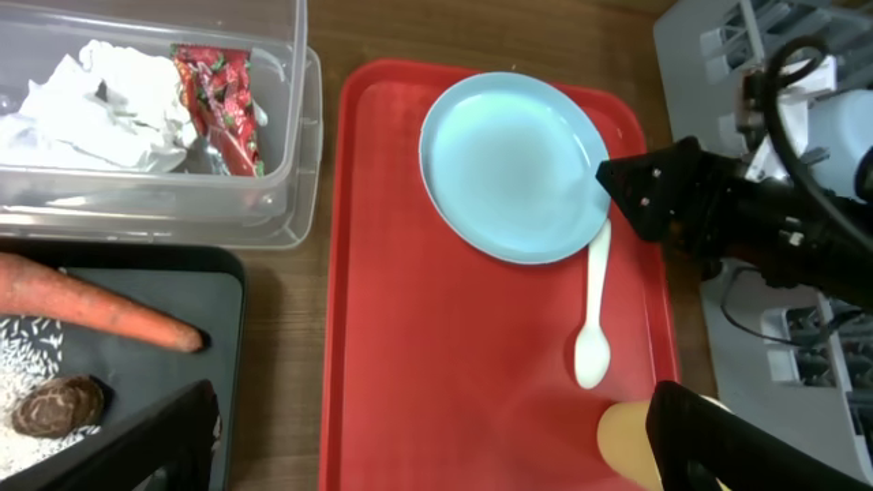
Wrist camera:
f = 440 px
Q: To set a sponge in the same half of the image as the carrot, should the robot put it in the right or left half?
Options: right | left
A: left
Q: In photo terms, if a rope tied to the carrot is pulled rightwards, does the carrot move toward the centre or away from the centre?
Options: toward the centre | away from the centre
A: toward the centre
